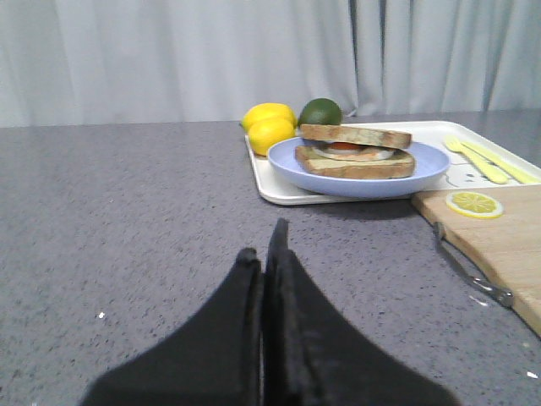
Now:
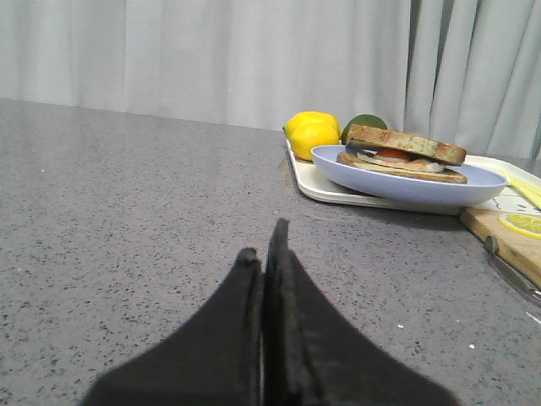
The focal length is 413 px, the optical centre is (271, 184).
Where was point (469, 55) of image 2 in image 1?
[413, 18]
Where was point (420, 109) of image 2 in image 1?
[372, 79]
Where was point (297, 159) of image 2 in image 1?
[256, 157]
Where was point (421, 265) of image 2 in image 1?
[375, 263]
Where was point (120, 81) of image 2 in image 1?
[69, 94]
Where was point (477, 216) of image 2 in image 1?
[425, 200]
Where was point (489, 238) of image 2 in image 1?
[436, 224]
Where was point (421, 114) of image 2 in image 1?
[373, 84]
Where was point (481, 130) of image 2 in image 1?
[432, 90]
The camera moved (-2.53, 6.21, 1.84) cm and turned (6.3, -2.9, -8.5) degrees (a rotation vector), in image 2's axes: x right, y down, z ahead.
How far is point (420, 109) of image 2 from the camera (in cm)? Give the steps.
In image 1: (372, 79)
Lens distortion: small
Corrected for the turn = (372, 79) rotated by (-6.3, 2.9, 8.5) degrees = (403, 142)
Disparity in y = 142 - 109 = 33 px
Pixels from centre = 142 - 184 = -42 px
Depth = (focal length * move down - pixels from centre * move ahead) / disparity = (413 * 6.21 - (-42) * 1.84) / 33 = (2564.73 - (-77.28)) / 33 = 2642.01 / 33 = 80.1 cm
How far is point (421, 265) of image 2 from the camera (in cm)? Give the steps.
In image 1: (375, 263)
Lens distortion: small
Corrected for the turn = (375, 263) rotated by (-6.3, 2.9, 8.5) degrees = (384, 330)
Disparity in y = 330 - 265 = 65 px
Pixels from centre = 330 - 184 = 146 px
Depth = (focal length * move down - pixels from centre * move ahead) / disparity = (413 * 6.21 - 146 * 1.84) / 65 = (2564.73 - 268.64) / 65 = 2296.09 / 65 = 35.3 cm
